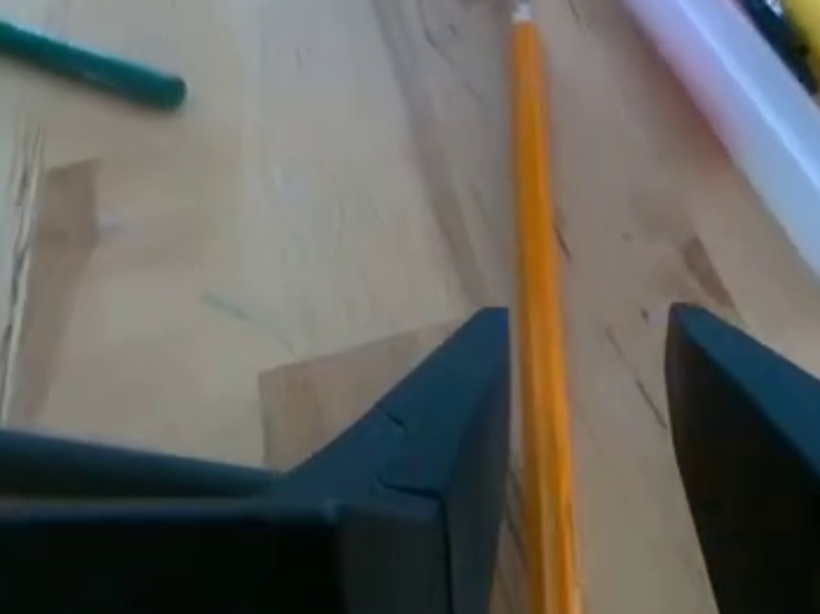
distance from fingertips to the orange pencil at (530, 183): 5.4 centimeters.
